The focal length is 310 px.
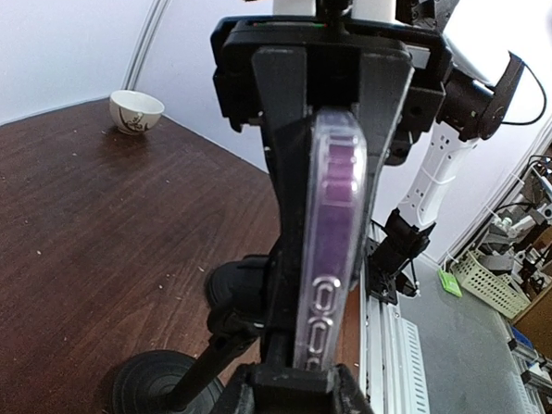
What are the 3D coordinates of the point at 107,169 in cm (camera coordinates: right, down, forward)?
(-27.6, -6.4, 46.1)

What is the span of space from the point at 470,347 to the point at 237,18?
0.697 metres

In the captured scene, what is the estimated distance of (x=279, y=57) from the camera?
9.8 cm

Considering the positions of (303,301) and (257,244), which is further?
(257,244)

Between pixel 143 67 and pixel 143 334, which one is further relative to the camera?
pixel 143 67

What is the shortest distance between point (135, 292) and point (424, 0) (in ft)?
1.224

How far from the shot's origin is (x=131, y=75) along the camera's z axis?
29.39 inches

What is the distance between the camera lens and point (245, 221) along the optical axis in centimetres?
53.0

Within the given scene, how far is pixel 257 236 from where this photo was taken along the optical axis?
1.672ft

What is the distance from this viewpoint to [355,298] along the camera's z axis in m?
0.496

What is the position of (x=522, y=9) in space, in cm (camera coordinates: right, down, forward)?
(58.2, -48.2, 48.0)

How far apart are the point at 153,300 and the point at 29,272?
0.145 metres

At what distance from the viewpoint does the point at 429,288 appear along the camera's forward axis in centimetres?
64.4

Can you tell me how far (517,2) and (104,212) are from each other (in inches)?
37.48

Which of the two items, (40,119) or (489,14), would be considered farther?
(489,14)

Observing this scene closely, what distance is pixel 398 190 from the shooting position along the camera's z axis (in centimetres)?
75.1

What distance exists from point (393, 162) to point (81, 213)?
1.253 feet

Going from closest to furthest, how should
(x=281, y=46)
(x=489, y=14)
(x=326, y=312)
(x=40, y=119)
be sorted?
(x=326, y=312)
(x=281, y=46)
(x=40, y=119)
(x=489, y=14)

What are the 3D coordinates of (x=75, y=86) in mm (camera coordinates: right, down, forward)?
(-455, -275, 574)

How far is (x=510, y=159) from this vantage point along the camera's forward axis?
2.136 ft

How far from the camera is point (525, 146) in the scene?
62.6cm

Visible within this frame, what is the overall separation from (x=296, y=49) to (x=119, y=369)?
11.29 inches

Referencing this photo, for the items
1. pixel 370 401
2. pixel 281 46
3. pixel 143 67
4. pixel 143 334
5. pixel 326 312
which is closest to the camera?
pixel 326 312
